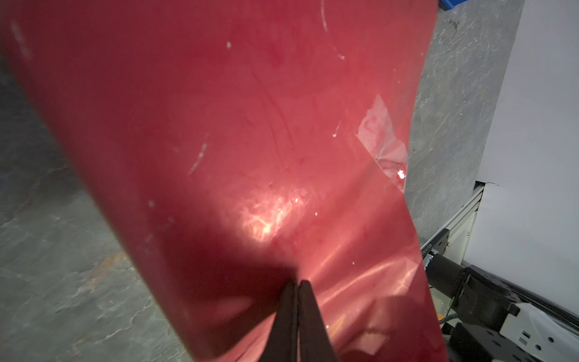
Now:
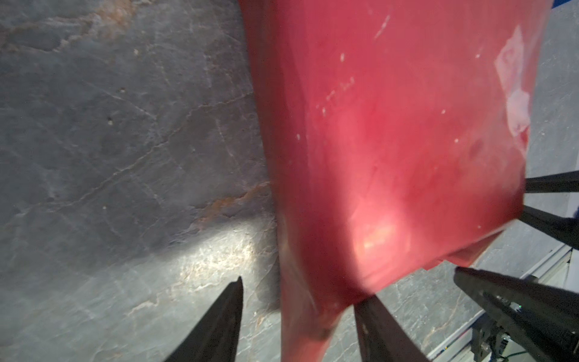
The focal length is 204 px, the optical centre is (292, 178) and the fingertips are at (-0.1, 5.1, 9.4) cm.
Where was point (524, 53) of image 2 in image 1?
[390, 114]
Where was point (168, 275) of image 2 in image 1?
[64, 339]
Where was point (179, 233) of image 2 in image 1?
[66, 300]
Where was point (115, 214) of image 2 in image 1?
out of view
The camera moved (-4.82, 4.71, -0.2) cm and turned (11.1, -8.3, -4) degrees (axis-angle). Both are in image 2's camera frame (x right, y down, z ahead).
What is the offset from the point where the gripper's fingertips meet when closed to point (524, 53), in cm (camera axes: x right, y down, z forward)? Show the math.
Same point in image 1: (390, 114)
Lens distortion: small
Corrected for the turn = (390, 114) rotated by (-11.1, 8.3, 4) degrees = (428, 160)
Disparity in y = 160 - 53 = 107 px
Pixels from centre = 160 - 178 = -18 px
Depth = (focal length · move down - pixels from centre · move ahead) / disparity = (204 · 4.71 - (-18) · (-0.2)) / 107 = (960.84 - 3.6) / 107 = 957.24 / 107 = 8.9 cm
Right of the camera ≈ 10.2 cm
Down from the camera ≈ -5.1 cm
From the fingertips = (right, down, depth) - fingertips = (10.2, -5.1, 8.9) - (-0.1, 5.1, 9.4) = (10.3, -10.2, -0.5) cm
If I closed now, would that point be between the fingertips? no
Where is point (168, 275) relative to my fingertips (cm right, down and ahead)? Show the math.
Same point in image 1: (64, 339)
Lens distortion: small
Corrected for the turn = (64, 339) rotated by (-11.1, 8.3, 4) degrees = (80, 365)
Disparity in y = 365 - 275 = 90 px
Pixels from centre = 365 - 178 = 187 px
Depth = (focal length · move down - pixels from centre · move ahead) / disparity = (204 · 4.71 - 187 · (-0.2)) / 90 = (960.84 - (-37.4)) / 90 = 998.24 / 90 = 11.1 cm
Right of the camera ≈ -6.8 cm
Down from the camera ≈ 5.0 cm
From the fingertips = (right, down, depth) - fingertips = (-6.8, 5.0, 11.1) - (-0.1, 5.1, 9.4) = (-6.7, -0.1, 1.7) cm
If I closed now, would that point be between the fingertips? no
